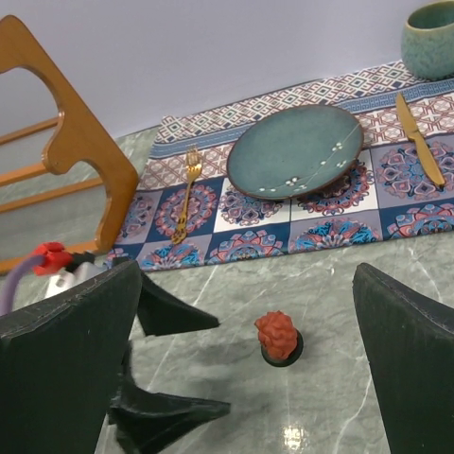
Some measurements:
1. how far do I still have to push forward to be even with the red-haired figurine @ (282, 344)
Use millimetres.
58
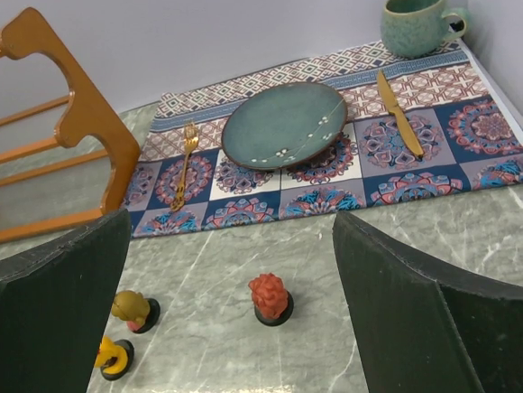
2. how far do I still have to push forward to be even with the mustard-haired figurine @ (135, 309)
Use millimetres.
67
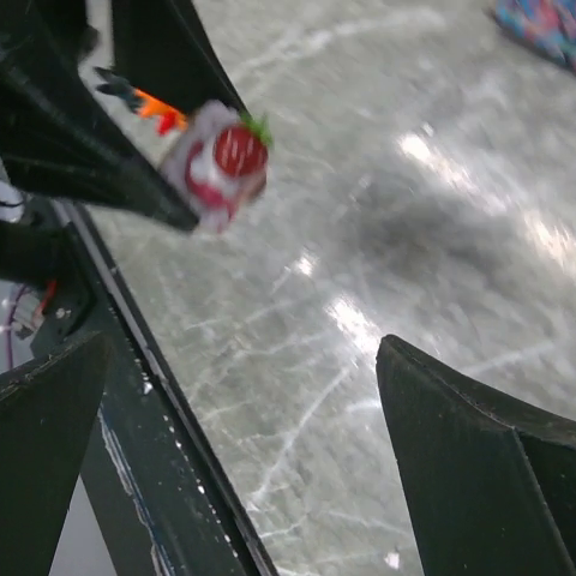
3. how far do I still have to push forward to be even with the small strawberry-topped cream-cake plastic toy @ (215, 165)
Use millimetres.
66
